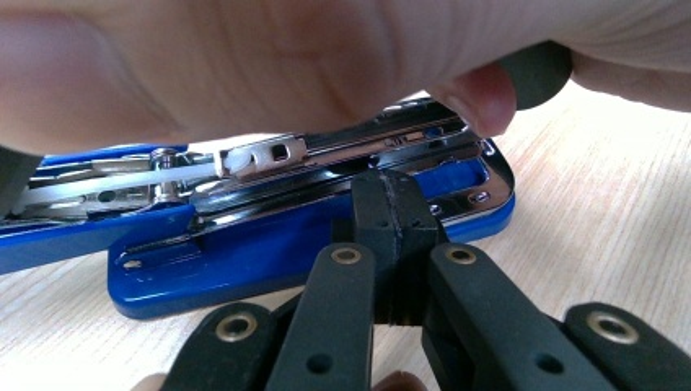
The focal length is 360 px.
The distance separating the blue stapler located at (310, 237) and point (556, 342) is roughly 7.4 centimetres.
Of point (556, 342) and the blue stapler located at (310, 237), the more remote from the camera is the blue stapler located at (310, 237).
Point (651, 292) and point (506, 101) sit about 9.6 centimetres from each other.
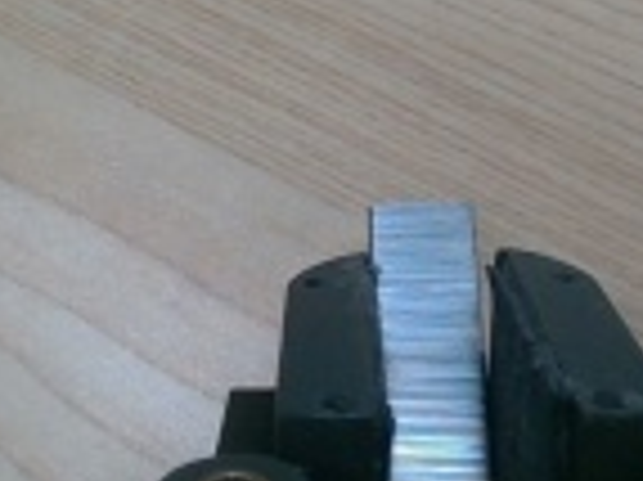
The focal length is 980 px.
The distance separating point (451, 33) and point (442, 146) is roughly 2.2 centimetres.
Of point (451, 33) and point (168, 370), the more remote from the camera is point (451, 33).
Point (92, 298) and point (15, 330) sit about 1.0 centimetres from each other.
